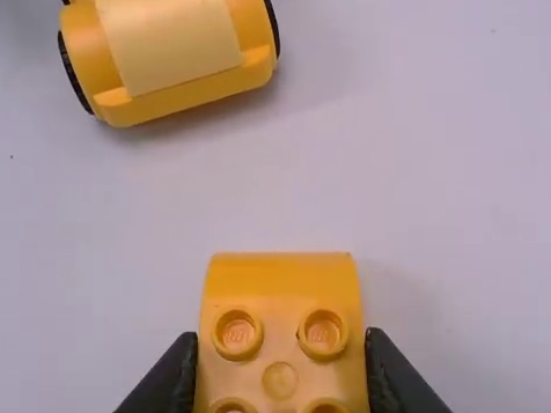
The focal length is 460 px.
Operator: The spot at pixel (141, 179) and the spot at pixel (39, 397): which one is nearer to the camera?
Robot: The spot at pixel (39, 397) is nearer the lens.
Operator: Quick sanity check: the spot at pixel (434, 355) more than 2 inches out from the camera? Return a boolean.
Robot: true
Operator: What is the depth value of the spot at pixel (144, 112), in inches? A rough figure will do.
Robot: Close to 5 inches.
